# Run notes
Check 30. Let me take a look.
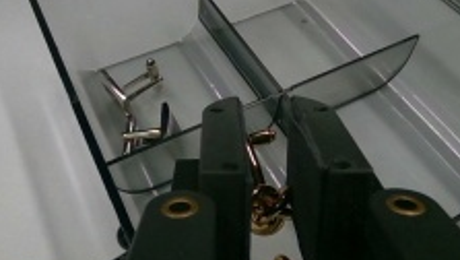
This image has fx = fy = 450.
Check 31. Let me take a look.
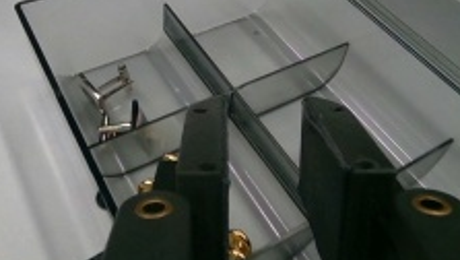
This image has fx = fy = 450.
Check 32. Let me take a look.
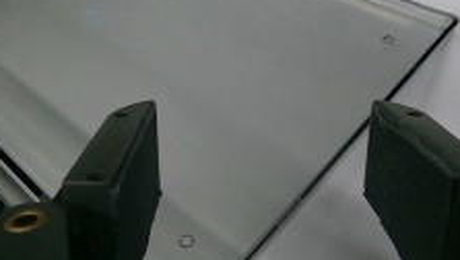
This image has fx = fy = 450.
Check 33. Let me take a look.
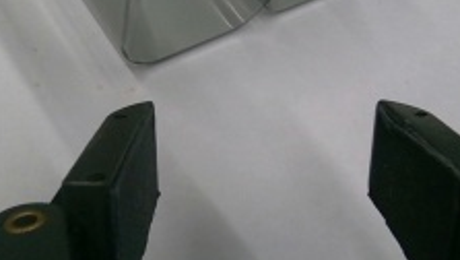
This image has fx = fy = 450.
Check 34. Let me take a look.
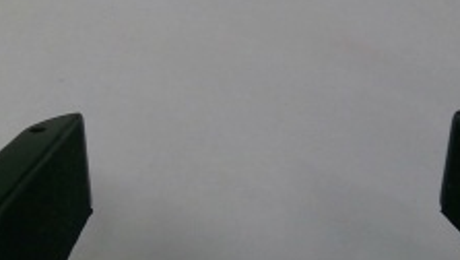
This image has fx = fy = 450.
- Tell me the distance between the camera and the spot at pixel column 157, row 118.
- 15.5 cm
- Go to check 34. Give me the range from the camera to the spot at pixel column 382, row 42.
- 21.0 cm
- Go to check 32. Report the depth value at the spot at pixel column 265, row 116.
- 14.8 cm
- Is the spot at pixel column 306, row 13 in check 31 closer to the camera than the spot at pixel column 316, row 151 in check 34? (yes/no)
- no
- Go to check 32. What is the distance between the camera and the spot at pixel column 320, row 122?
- 14.1 cm
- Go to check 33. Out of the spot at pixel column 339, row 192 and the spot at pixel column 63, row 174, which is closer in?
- the spot at pixel column 63, row 174
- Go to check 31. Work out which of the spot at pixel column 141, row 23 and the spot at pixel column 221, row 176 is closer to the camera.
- the spot at pixel column 221, row 176
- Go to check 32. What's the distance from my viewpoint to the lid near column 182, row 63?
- 16.9 cm
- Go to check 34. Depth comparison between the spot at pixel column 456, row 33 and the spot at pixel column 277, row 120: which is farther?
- the spot at pixel column 456, row 33
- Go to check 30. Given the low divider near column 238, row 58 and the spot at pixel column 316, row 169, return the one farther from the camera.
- the low divider near column 238, row 58
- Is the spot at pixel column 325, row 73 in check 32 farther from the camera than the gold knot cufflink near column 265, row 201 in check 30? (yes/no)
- yes
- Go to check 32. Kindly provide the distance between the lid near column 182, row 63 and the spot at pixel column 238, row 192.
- 5.8 cm
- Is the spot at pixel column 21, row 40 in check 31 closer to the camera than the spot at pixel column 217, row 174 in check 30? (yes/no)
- no
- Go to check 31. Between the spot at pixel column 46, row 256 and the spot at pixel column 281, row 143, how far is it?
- 9.9 cm
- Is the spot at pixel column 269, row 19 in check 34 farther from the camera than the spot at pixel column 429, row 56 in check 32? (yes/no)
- yes
